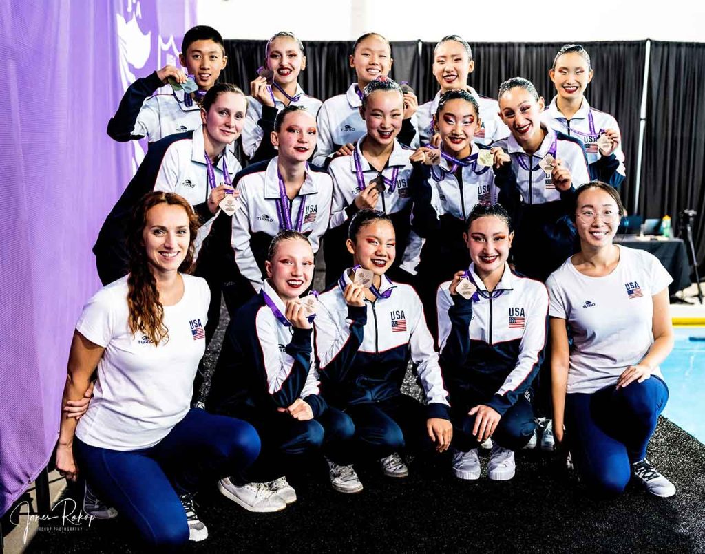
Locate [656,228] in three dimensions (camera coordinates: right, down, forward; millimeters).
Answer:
(3081, -488, 7141)

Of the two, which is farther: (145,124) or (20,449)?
(145,124)

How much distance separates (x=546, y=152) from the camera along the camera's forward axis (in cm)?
331

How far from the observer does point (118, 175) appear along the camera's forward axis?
14.0 ft

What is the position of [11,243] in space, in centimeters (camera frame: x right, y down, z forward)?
(-119, -12, 245)

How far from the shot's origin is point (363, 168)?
3.33 metres

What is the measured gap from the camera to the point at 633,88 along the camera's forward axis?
814 centimetres

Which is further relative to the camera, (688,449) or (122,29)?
(122,29)

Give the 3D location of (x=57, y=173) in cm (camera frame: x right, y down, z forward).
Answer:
(-124, -43, 296)

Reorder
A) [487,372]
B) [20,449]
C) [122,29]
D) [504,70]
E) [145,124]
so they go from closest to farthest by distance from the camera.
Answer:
1. [20,449]
2. [487,372]
3. [145,124]
4. [122,29]
5. [504,70]

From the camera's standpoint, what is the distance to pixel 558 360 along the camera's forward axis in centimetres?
298

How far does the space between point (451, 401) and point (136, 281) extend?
1.47m

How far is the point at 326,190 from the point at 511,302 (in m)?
0.99

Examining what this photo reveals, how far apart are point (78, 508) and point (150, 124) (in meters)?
1.94

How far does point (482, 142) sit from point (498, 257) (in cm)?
106

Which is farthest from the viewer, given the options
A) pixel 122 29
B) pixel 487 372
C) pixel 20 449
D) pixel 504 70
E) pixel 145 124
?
pixel 504 70

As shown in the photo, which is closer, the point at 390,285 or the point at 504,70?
the point at 390,285

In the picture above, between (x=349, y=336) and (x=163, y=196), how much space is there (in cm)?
92

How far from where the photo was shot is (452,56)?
12.5 feet

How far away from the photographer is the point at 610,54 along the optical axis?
8.09m

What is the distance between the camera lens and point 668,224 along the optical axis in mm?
7176

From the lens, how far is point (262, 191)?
3229 mm

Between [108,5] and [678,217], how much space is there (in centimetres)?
672
